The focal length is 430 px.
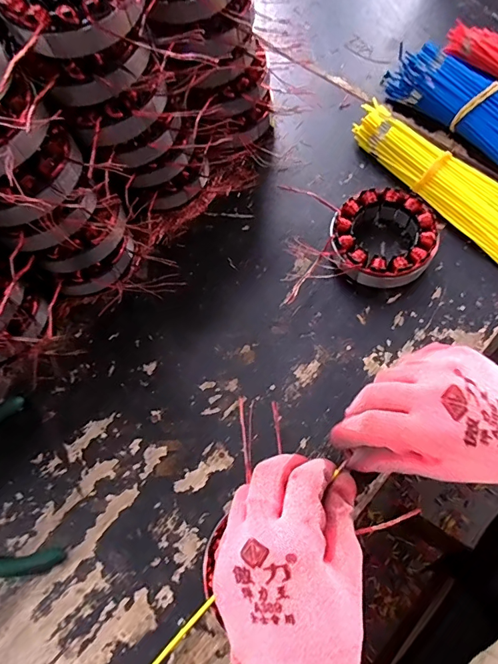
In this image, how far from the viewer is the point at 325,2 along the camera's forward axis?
521 millimetres

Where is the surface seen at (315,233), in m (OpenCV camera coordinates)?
(0.062, -0.091, 0.402)

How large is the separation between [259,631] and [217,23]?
0.402 meters

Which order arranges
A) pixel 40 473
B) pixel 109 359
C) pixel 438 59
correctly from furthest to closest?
pixel 438 59, pixel 109 359, pixel 40 473

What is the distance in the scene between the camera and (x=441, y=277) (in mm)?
371

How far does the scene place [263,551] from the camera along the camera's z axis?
220 mm

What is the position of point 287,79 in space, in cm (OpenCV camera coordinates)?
(4.3, -27.3, 47.3)

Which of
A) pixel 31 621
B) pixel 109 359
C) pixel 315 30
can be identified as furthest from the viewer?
pixel 315 30

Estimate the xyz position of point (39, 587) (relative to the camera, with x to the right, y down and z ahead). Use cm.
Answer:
(-14.3, 17.6, 30.1)

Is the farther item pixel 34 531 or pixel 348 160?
pixel 348 160

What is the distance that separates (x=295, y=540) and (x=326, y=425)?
12.0 cm

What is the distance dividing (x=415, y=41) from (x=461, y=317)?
0.348m

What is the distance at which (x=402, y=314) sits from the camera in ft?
1.186

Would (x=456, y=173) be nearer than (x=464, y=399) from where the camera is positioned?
No

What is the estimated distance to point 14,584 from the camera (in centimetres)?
30.3

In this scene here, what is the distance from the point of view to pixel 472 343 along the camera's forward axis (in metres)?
0.344

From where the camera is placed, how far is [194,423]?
340 millimetres

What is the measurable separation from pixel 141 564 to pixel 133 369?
14.6 centimetres

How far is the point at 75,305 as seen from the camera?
393mm

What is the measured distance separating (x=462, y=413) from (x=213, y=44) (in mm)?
323

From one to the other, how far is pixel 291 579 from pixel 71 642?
17.6cm

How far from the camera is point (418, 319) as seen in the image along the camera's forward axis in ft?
1.176

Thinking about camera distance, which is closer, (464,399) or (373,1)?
(464,399)
